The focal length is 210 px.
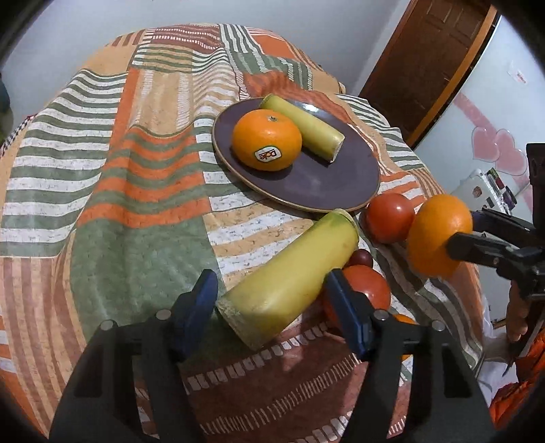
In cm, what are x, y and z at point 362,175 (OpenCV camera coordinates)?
(10.2, -5.0, 22.0)

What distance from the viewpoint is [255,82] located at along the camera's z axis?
0.29 metres

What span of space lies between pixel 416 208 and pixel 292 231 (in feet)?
0.61

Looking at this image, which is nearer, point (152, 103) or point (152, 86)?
point (152, 103)

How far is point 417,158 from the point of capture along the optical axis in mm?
357

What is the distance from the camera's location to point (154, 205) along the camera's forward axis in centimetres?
14.5

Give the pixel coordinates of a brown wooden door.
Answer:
[439, 58]

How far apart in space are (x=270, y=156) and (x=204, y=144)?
2.66 inches

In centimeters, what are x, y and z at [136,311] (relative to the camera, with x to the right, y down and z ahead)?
(-8.0, 5.3, 9.4)

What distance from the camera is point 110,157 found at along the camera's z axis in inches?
5.65

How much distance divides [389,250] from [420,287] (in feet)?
0.16

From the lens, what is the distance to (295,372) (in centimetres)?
10.2

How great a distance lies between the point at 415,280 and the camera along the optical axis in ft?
0.53

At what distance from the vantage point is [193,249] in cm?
13.4

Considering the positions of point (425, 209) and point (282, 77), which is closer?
point (425, 209)

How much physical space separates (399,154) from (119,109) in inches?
18.01

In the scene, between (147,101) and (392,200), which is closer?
(392,200)

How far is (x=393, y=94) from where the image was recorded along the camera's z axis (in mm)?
1532
